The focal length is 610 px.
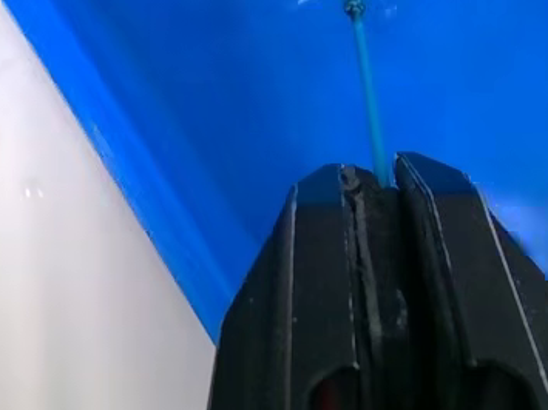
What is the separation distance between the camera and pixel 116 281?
0.658ft

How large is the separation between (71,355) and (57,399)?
13 mm

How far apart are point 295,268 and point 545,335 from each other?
2.6 cm

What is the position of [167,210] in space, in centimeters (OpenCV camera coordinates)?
(-2.4, 0.1, 14.3)

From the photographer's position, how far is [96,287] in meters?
0.201

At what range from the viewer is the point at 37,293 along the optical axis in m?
0.203

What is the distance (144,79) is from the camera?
0.211m

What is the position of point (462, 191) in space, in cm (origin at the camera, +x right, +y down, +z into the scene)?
(2.3, -0.2, 7.1)

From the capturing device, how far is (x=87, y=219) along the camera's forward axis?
206mm

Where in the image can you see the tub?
(181,142)

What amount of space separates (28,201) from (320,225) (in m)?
0.166

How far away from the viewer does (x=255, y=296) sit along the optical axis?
2.58 inches

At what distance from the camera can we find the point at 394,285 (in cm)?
6.5

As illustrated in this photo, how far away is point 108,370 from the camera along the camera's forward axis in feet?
0.637

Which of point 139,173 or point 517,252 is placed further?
point 139,173

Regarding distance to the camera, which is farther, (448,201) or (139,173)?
(139,173)
